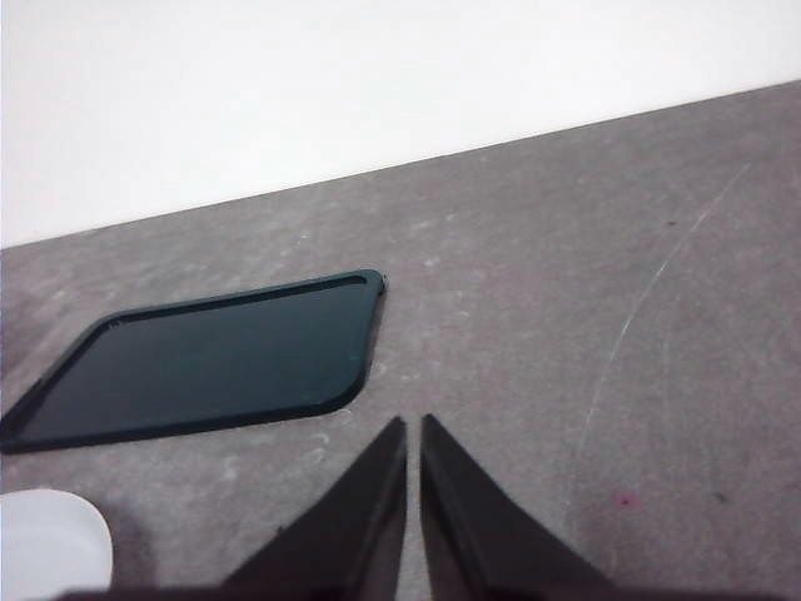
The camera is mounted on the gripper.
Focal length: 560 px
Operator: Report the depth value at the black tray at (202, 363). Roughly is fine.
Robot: 41 cm
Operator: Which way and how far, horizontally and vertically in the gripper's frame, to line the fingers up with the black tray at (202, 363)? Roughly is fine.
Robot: 15 cm to the left and 12 cm down
